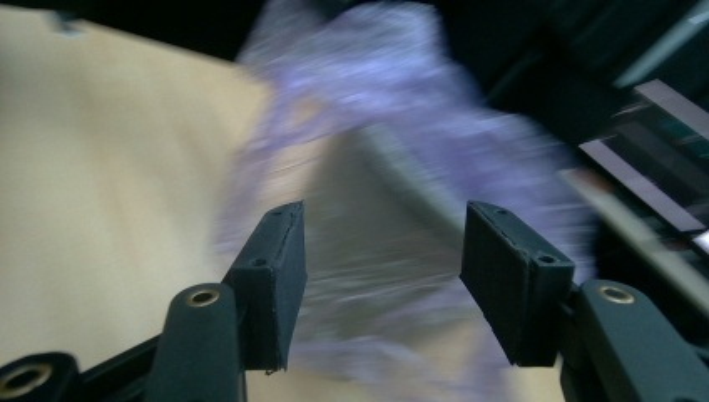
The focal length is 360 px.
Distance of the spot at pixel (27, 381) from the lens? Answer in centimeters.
5.2 centimeters

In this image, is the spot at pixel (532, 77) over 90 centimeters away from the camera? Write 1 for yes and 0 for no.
1

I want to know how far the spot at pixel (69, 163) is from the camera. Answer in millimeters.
308 millimeters

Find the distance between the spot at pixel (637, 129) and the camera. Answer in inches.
64.7 inches

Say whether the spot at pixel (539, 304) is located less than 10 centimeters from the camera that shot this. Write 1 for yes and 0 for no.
1

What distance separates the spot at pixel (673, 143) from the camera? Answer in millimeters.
1580 millimeters

